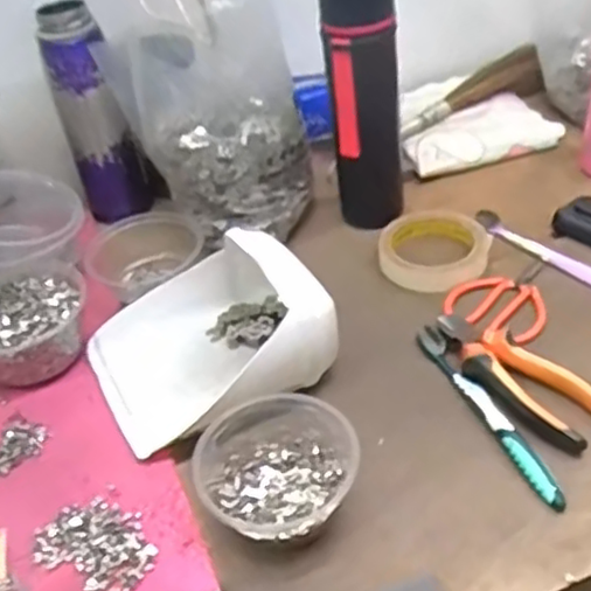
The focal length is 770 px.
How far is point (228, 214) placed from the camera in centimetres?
70.9

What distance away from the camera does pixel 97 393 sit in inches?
23.81

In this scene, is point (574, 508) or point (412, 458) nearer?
point (574, 508)

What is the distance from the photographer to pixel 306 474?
530 millimetres

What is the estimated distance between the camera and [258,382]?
1.783ft

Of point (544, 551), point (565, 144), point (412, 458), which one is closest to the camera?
point (544, 551)

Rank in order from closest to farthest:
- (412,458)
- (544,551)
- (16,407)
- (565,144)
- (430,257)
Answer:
(544,551), (412,458), (16,407), (430,257), (565,144)

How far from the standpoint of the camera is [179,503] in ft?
1.720

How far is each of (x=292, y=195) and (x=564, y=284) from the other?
25.9 cm

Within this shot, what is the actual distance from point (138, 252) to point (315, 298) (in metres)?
0.232

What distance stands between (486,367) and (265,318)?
183 millimetres

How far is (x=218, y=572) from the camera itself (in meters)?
0.483

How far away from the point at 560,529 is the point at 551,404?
0.097m

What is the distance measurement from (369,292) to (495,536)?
0.248m

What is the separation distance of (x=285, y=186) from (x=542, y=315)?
0.855 feet

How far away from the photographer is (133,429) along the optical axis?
0.564 m

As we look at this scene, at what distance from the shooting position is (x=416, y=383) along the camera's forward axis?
0.589 metres

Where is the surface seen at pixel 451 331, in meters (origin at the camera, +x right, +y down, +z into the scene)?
(0.125, 0.029, 0.610)

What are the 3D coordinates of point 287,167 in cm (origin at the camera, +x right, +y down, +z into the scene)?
(-0.7, -11.8, 70.9)

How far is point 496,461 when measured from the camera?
1.747ft

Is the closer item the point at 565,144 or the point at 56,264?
the point at 56,264

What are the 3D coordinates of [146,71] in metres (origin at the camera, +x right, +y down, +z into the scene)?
(-0.134, -0.201, 0.692)

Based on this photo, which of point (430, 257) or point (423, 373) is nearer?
point (423, 373)
